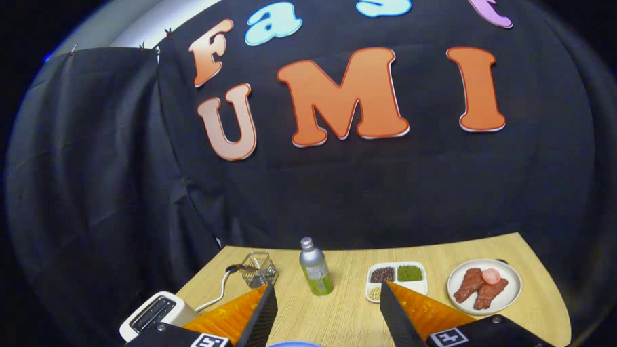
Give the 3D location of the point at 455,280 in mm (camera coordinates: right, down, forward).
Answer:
(365, 296, 400)

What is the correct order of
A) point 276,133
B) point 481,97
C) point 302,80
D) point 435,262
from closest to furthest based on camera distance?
point 481,97 → point 435,262 → point 302,80 → point 276,133

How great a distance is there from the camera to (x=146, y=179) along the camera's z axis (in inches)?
35.33

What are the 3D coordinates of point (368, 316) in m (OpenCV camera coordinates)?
(0.131, 0.370, 0.391)

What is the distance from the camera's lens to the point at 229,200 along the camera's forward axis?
1.027 m

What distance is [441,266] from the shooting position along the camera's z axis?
49.1 cm

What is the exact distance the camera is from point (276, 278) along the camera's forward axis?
61.9 centimetres

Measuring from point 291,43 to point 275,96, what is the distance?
0.710 feet

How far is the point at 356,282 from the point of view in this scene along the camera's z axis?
52.9 cm

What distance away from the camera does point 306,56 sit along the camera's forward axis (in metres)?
0.601

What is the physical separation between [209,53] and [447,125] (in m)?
0.935

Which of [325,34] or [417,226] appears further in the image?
[417,226]

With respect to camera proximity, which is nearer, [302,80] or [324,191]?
[302,80]

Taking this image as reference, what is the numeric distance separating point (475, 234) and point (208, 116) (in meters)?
1.140

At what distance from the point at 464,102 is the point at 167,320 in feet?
3.011

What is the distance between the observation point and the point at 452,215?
58.1cm

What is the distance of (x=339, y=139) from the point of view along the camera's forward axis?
655 millimetres

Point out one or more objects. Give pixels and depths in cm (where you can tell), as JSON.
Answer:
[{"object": "small wire basket", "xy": [259, 269]}, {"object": "white plate", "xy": [510, 282]}, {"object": "white toaster", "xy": [158, 314], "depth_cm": 30.1}, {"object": "silver-and-green bottle", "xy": [315, 268], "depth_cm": 47.7}]
